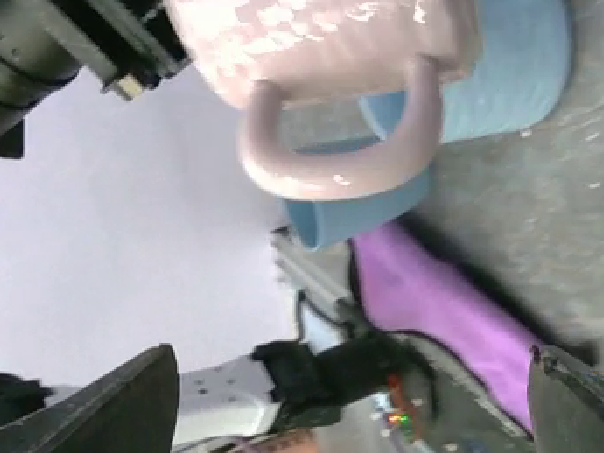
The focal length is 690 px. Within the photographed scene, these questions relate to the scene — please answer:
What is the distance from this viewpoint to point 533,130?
1.339ft

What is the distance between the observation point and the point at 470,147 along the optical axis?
1.550 ft

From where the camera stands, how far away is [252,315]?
100.3 cm

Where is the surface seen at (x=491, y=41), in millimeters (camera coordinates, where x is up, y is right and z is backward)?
(90, 92, -335)

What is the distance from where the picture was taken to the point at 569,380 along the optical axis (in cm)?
11.6

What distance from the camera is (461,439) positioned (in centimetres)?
60.2

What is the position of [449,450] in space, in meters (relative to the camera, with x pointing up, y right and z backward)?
(-0.215, 0.141, -0.630)

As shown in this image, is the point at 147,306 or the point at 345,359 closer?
the point at 345,359

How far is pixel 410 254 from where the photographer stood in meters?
0.528

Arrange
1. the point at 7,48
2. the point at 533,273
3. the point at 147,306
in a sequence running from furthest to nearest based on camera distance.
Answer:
the point at 147,306 → the point at 533,273 → the point at 7,48

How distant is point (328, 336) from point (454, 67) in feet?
2.220

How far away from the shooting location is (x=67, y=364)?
2.988 ft

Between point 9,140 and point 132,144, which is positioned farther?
point 132,144

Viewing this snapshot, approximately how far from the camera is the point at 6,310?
860 millimetres

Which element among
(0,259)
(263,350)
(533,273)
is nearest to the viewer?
(533,273)

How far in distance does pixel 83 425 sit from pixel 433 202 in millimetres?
466

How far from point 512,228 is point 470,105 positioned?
0.445 ft

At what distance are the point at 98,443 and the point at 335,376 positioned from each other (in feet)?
1.903

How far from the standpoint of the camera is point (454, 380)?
0.584 meters

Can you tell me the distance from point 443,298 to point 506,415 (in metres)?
0.114

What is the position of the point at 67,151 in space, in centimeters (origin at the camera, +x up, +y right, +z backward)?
(8.6, -27.4, -83.8)

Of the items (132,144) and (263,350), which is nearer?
(263,350)

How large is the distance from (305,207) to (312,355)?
192 mm
